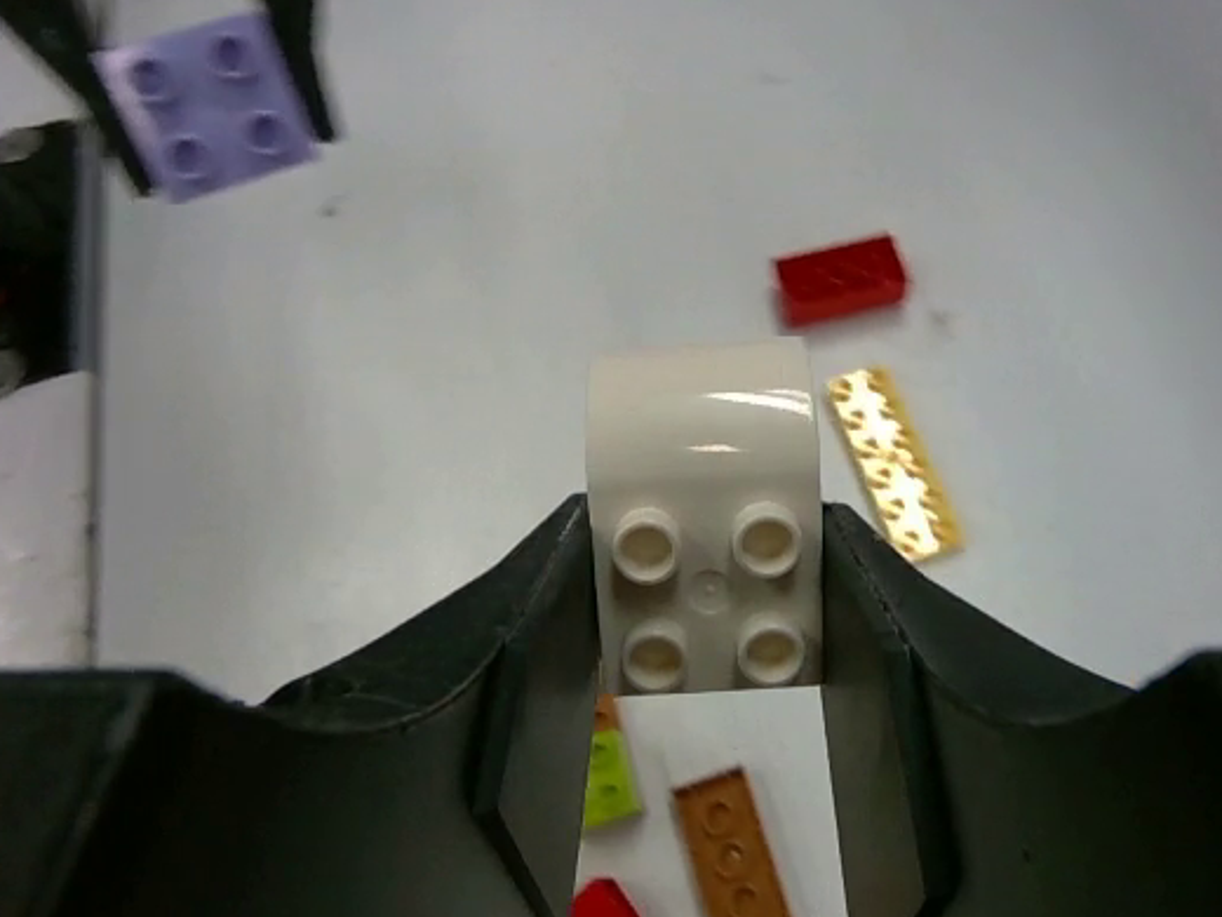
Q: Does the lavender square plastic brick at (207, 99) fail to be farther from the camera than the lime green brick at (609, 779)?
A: yes
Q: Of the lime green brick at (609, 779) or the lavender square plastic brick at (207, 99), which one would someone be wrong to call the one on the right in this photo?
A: the lavender square plastic brick
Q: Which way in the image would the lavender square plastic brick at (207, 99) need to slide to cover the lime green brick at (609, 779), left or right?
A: right
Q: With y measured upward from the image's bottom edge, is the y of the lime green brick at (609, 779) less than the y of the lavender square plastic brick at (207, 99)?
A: yes
